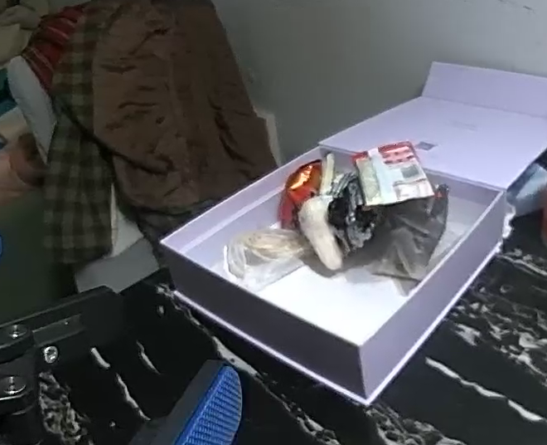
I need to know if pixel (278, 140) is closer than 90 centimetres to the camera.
Nope.
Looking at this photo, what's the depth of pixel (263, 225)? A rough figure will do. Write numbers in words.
Fifty-three centimetres.
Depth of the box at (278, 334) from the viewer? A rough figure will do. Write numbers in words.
Thirty-seven centimetres.
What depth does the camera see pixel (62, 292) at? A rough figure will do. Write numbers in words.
One hundred sixteen centimetres.
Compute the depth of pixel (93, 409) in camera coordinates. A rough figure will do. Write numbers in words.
Thirty-seven centimetres.
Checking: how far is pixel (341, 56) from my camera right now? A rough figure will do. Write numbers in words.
Eighty-seven centimetres.
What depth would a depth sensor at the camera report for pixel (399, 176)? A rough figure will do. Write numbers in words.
Forty-one centimetres.
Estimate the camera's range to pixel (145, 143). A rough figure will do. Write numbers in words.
Ninety-four centimetres.
